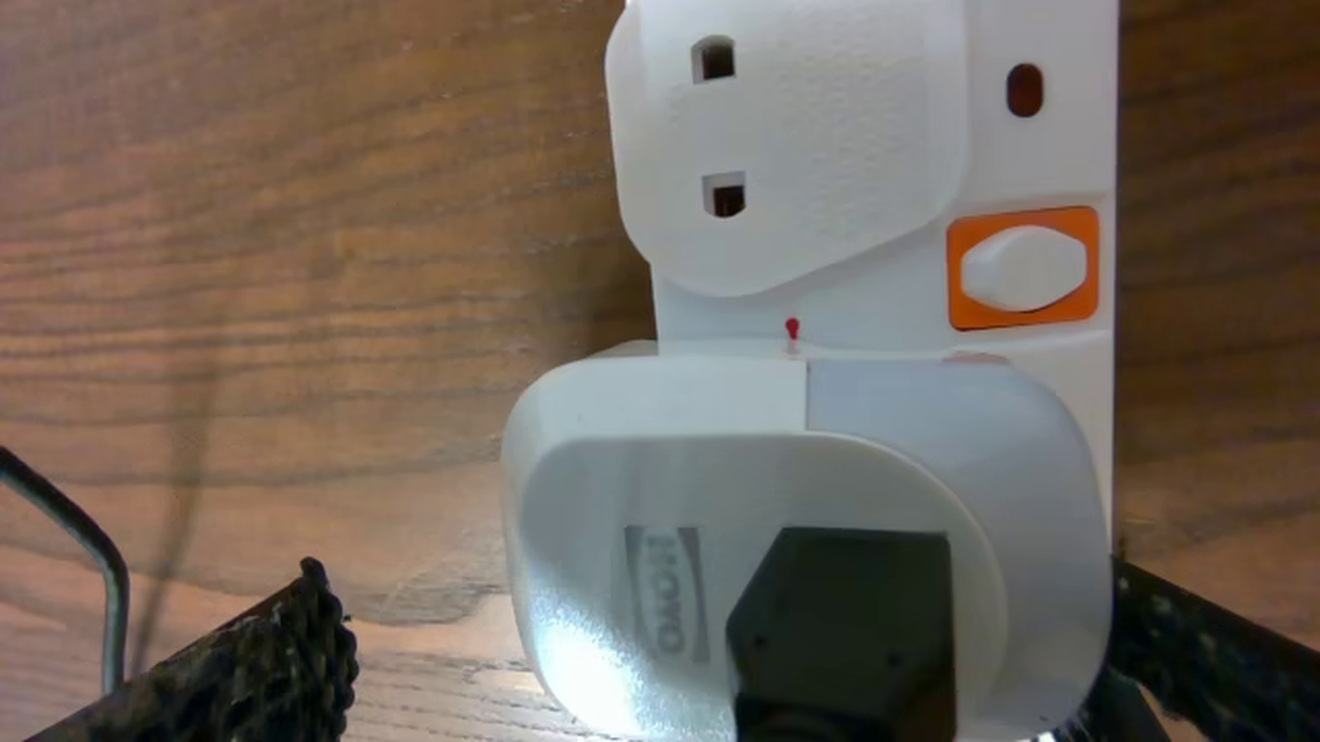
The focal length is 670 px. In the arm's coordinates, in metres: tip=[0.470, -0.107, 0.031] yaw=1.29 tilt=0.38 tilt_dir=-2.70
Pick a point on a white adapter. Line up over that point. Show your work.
White adapter: at (863, 141)
Where the gripper would land: (652, 613)
Error right in the picture: about 0.026 m
Error up in the picture: about 0.065 m
Picture right, in the arm's axes = (cos(yaw), sin(yaw)) = (cos(1.29), sin(1.29)) = (0.277, 0.961)
Picture up, in the arm's axes = (-sin(yaw), cos(yaw)) = (-0.961, 0.277)
Move = error right * picture right + error up * picture up = 0.026 * (0.277, 0.961) + 0.065 * (-0.961, 0.277) = (-0.055, 0.043) m
Goal = tip + move = (0.470, -0.107) + (-0.055, 0.043) = (0.415, -0.064) m
Length of the move = sqrt((-0.055)^2 + 0.043^2) = 0.070 m
Lined up before moving (within 0.02 m)? 0.070 >= 0.02, so no
